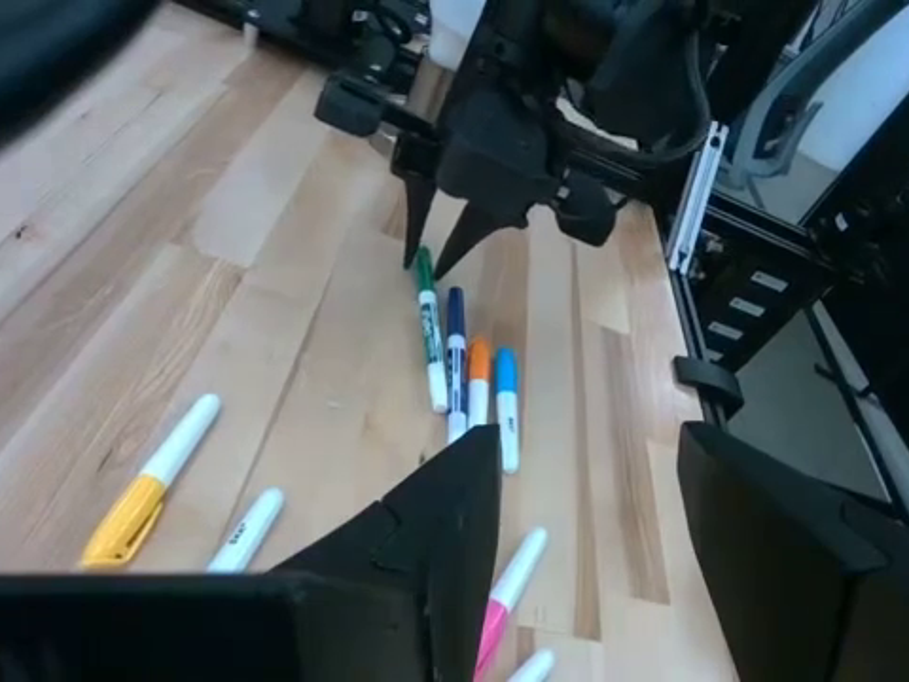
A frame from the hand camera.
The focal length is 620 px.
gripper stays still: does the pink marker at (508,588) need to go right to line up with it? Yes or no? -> Yes.
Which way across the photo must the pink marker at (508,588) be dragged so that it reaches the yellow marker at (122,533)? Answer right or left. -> Left.
